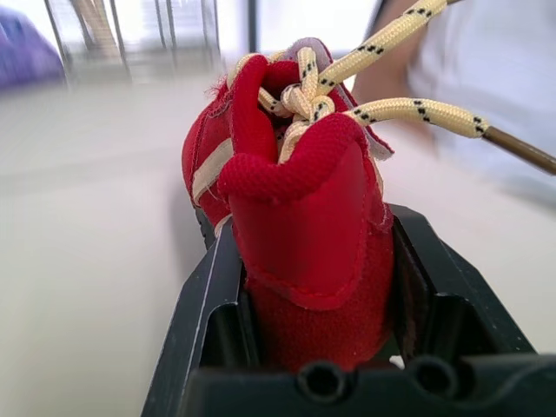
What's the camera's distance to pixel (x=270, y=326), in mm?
65 mm.
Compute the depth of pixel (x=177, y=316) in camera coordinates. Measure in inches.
2.5 in.
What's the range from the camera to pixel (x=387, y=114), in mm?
78 mm.
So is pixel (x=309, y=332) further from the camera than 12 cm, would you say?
No.
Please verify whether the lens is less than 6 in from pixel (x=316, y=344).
Yes.
